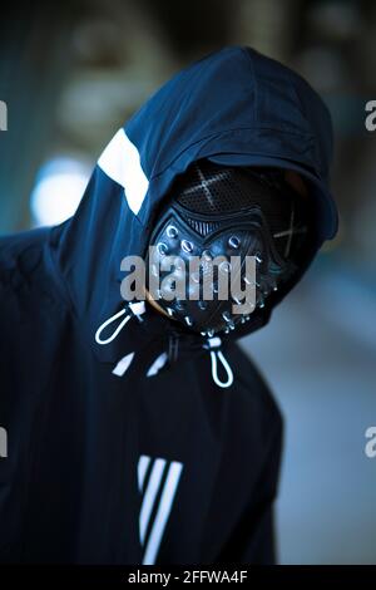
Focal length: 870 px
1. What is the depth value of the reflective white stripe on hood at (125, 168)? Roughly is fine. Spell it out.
one hundred seven centimetres
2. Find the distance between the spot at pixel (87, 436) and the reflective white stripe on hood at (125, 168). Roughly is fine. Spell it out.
thirty-six centimetres
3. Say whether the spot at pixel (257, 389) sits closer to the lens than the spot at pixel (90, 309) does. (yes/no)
no
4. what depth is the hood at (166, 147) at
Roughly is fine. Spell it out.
one hundred one centimetres
